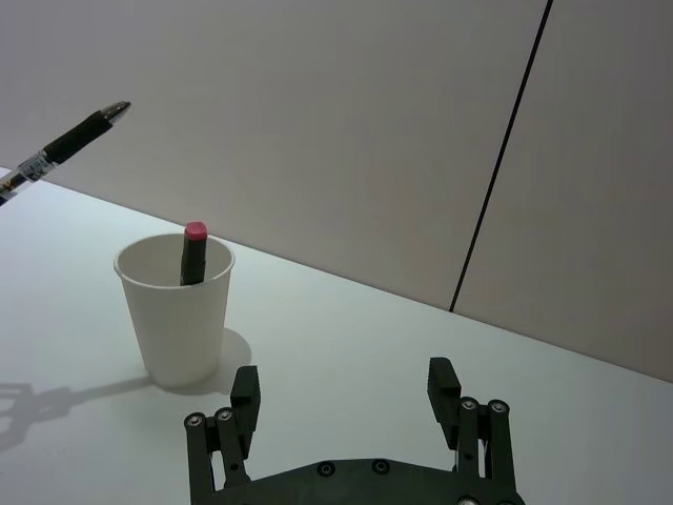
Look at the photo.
What's the distance between the black pen at pixel (64,141) and the red cap at pixel (196,229)? In cm, please. Leave out the unit.
8.9
What's the depth of the red cap at pixel (196,229) in this frame? In cm, please. Leave out the unit.
27.0
Depth check: which is nearer the camera, the pen holder at pixel (174,309) or point (537,96)?
pen holder at pixel (174,309)
Tell me the distance from the viewpoint to the black pen at pixel (64,141). In cm, please. Leave out the unit.
24.0
